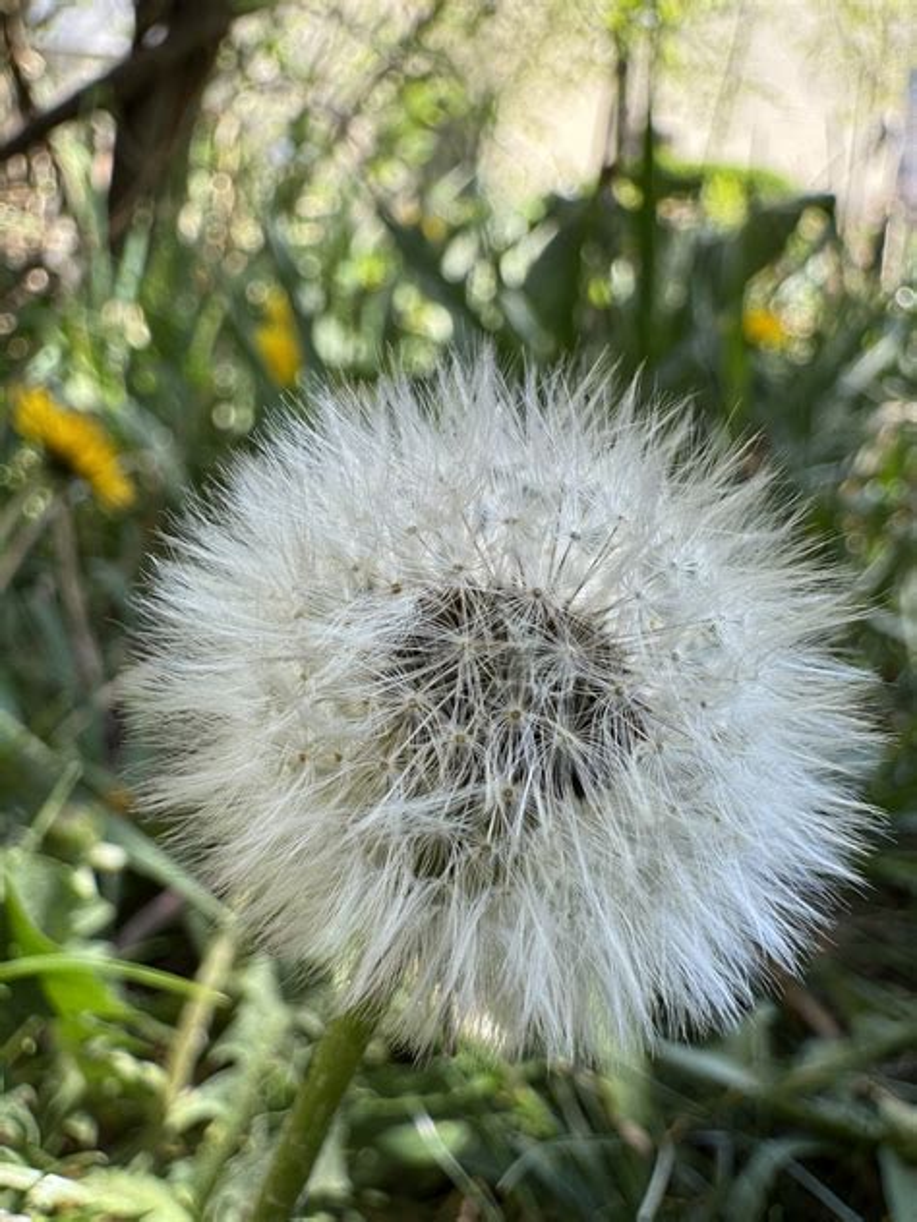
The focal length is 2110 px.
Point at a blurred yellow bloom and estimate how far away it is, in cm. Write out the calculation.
Location: (72, 443)
Edge pixels: (14, 389), (134, 499)
Size in pixels = √((134 − 14)² + (499 − 389)²) = 163 px
Physical size ≈ 3.4 cm
Distance = focal length × physical size / size in pixels = 2110 × 3.4 / 163 = 44.0 cm
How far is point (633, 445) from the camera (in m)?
0.307
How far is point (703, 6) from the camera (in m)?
0.522
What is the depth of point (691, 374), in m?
0.487
